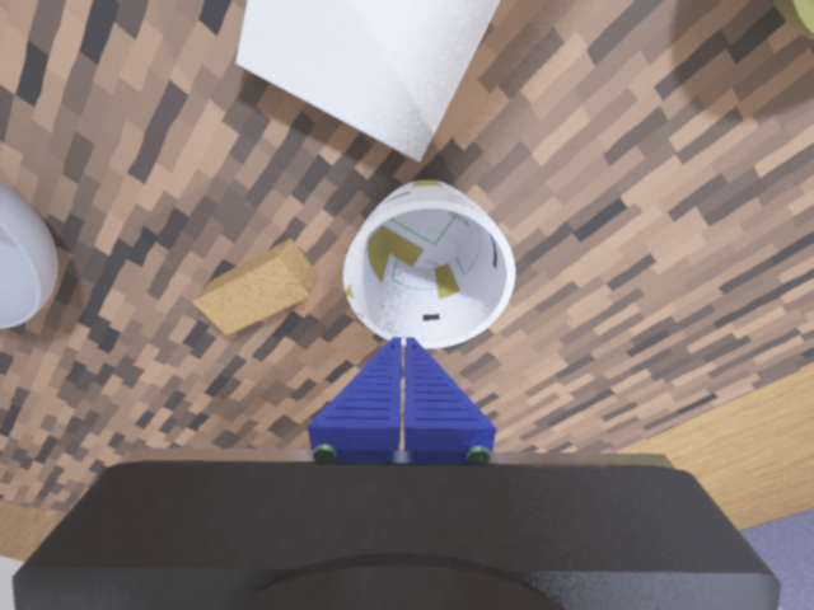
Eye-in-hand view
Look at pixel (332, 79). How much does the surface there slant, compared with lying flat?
~0°

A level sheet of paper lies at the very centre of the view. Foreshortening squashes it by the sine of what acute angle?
~55°

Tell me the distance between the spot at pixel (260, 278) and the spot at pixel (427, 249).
~0.124 metres

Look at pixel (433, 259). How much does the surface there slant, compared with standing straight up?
~89°

